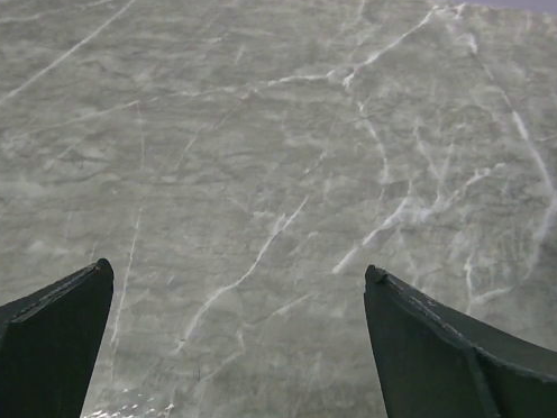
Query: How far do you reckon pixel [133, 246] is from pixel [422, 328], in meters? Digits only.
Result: 0.20
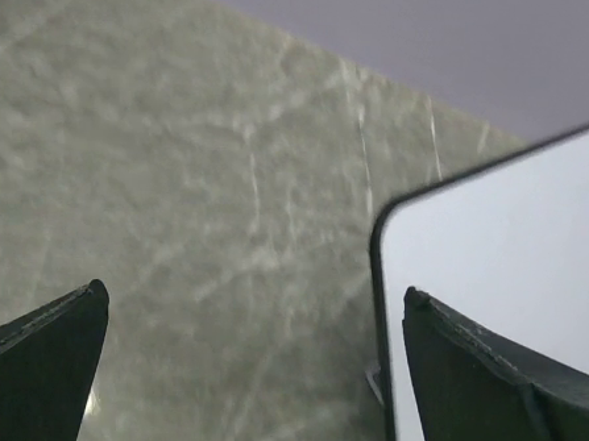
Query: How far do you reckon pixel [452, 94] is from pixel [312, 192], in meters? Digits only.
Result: 0.26
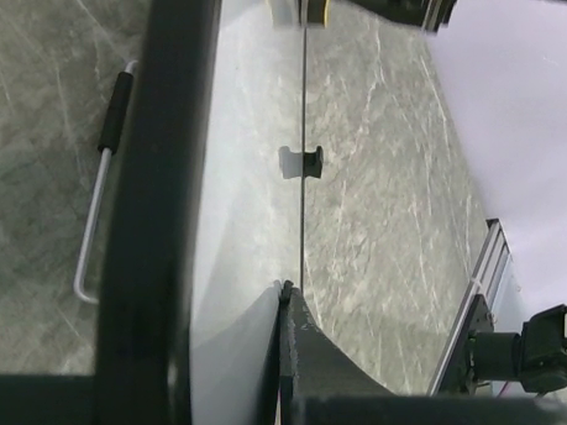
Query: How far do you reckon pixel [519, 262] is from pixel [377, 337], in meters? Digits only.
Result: 0.51
